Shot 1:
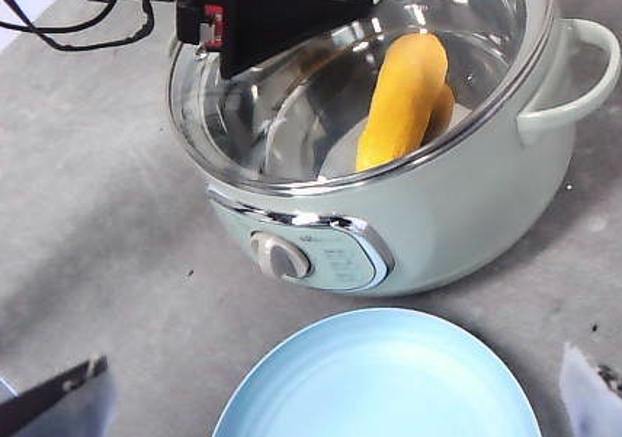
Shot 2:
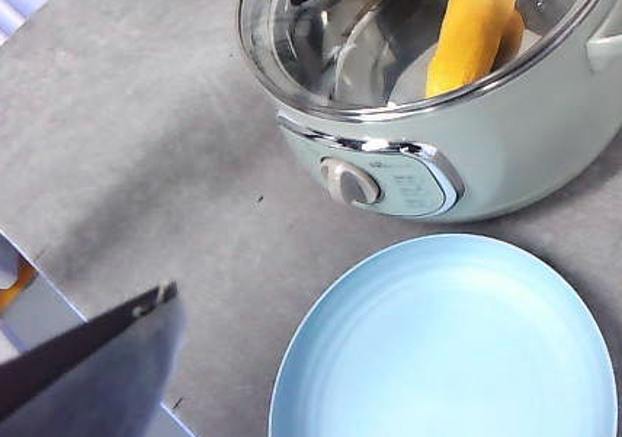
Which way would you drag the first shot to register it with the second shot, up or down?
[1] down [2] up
2

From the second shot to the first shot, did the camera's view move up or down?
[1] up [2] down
1

